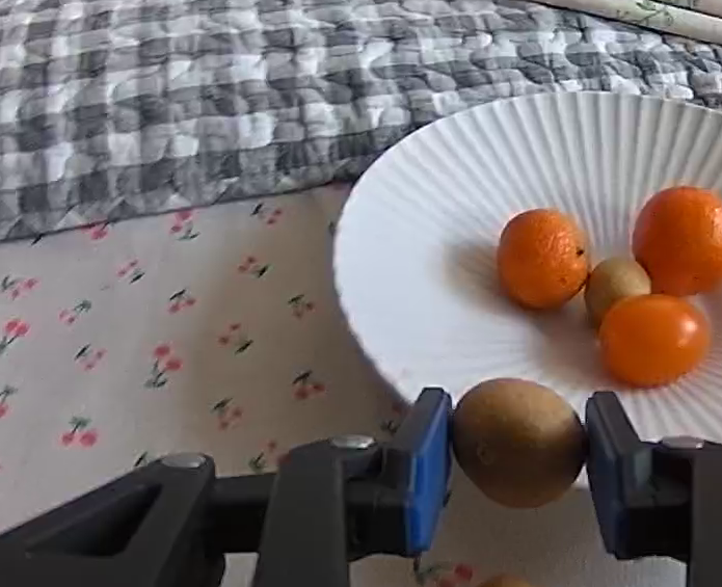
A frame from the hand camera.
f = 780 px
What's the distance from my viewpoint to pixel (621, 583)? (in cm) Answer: 21.2 centimetres
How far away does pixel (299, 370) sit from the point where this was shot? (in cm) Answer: 28.4 centimetres
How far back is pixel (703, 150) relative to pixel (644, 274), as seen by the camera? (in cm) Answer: 4.3 centimetres
